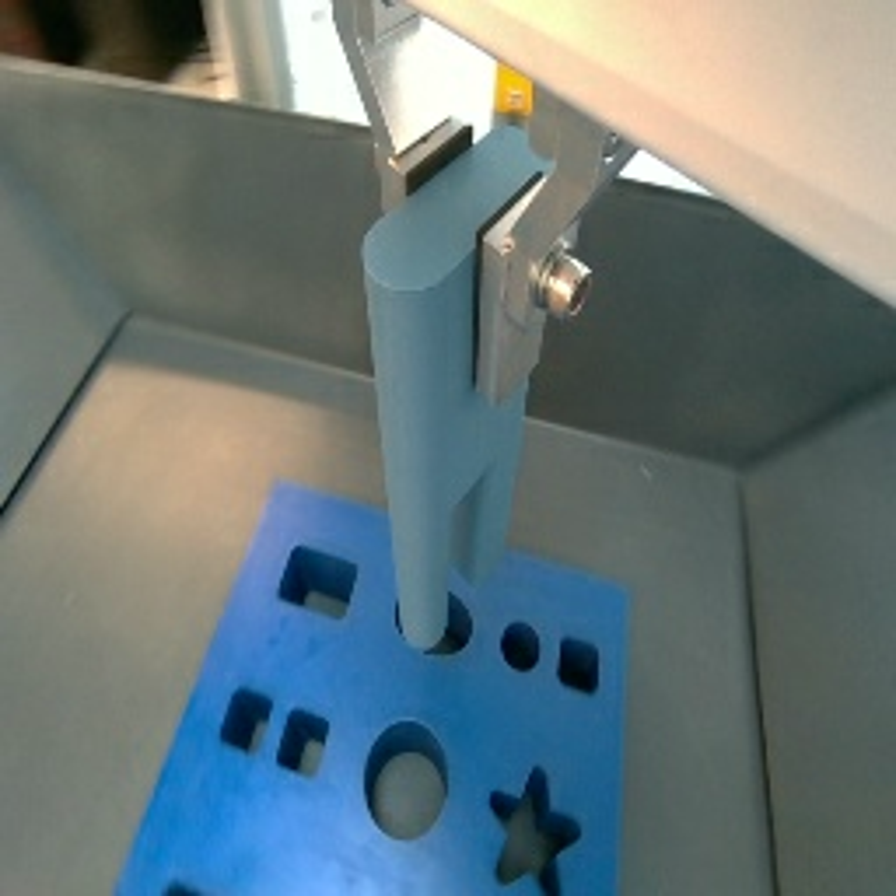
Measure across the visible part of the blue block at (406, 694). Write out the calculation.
True size ~ 23.1 cm
Endpoints: (196, 689), (619, 701)
Size in the image = sqrt((619 - 196)**2 + (701 - 689)**2) = 423 px
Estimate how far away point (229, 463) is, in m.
0.424
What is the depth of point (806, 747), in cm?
31.4
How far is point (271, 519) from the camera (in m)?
0.345
